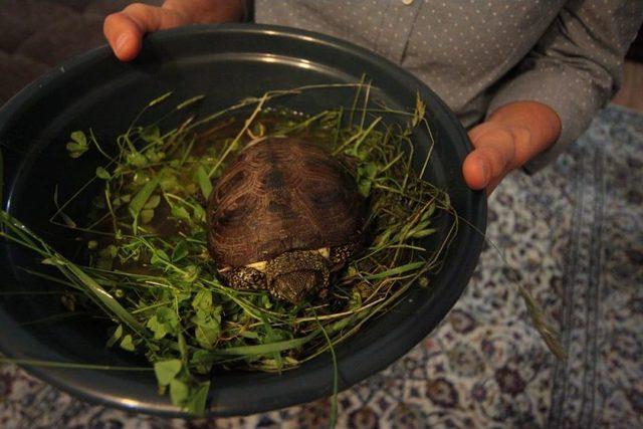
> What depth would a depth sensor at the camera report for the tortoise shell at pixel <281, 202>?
19.7 in.
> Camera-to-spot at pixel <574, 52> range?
24.7 in.
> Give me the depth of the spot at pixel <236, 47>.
22.8 in.
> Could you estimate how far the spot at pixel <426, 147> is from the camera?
20.9 in.
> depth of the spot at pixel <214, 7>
26.0 in.
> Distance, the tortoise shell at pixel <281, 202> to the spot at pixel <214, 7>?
10.4 in.
